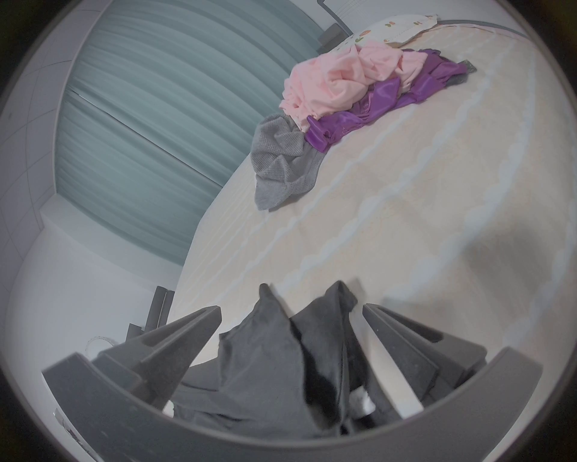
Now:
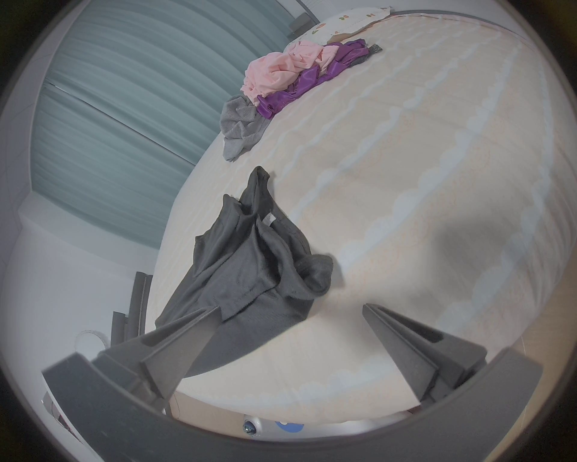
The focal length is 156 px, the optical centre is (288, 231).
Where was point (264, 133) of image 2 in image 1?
[318, 176]
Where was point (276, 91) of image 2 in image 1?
[335, 111]
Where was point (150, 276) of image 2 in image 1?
[171, 292]
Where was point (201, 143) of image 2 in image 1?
[228, 163]
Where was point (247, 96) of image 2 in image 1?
[291, 117]
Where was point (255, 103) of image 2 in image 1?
[303, 127]
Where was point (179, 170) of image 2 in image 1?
[204, 189]
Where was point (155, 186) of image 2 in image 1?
[179, 204]
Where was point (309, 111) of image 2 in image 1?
[410, 157]
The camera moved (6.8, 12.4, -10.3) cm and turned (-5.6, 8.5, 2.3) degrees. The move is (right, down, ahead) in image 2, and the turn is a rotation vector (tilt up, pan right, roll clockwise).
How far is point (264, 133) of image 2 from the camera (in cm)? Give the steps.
Same point in image 1: (318, 176)
Lens distortion: too large to triangulate
Depth by eye ≈ 33.9 cm
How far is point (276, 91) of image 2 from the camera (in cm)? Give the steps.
Same point in image 1: (335, 111)
Lens distortion: too large to triangulate
Depth by eye ≈ 30.1 cm
